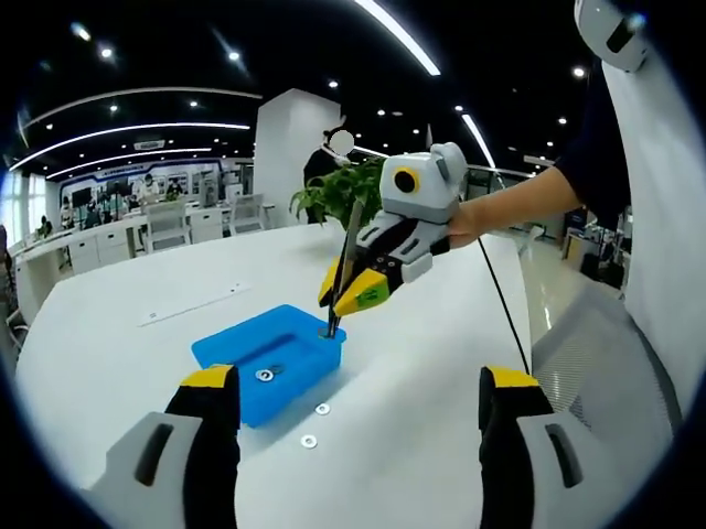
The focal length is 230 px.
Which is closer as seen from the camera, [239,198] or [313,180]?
[313,180]

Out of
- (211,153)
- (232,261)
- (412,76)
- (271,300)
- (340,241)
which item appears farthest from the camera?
(211,153)

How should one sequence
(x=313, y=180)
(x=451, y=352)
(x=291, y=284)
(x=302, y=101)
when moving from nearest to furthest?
(x=451, y=352), (x=291, y=284), (x=313, y=180), (x=302, y=101)

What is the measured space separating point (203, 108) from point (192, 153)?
1.59 m

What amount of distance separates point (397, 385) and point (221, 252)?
2.541 feet

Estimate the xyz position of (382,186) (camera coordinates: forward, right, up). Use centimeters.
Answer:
(23.6, 2.6, 8.3)

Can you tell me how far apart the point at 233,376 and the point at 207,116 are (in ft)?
17.78

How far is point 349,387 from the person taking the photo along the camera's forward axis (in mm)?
260

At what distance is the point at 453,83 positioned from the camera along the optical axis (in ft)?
8.16

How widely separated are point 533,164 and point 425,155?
628.0cm

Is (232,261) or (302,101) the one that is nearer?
(232,261)

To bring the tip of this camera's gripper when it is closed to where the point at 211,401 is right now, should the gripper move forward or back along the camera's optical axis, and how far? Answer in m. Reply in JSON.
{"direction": "back", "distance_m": 0.052}

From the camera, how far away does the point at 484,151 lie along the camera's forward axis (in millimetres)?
4449

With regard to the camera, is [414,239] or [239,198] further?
[239,198]

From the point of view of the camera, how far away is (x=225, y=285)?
0.50 m

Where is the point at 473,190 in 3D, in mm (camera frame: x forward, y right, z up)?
(5159, 2924, 1901)

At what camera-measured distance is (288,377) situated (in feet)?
0.69

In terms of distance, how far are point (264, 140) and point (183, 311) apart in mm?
3750

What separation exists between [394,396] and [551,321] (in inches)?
108.17

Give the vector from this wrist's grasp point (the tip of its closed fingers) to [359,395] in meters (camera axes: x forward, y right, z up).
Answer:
(0.132, -0.002, -0.097)

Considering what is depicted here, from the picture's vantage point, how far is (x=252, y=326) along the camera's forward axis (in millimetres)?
294

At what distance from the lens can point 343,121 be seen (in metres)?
3.62

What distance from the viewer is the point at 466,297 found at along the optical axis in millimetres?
530

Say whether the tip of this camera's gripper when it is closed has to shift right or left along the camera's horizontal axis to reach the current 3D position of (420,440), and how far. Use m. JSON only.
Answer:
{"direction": "right", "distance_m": 0.061}

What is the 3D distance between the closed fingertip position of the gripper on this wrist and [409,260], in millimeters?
109

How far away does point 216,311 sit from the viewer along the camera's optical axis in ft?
1.28

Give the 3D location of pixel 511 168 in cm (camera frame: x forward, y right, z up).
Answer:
(453.8, 383.5, 243.5)
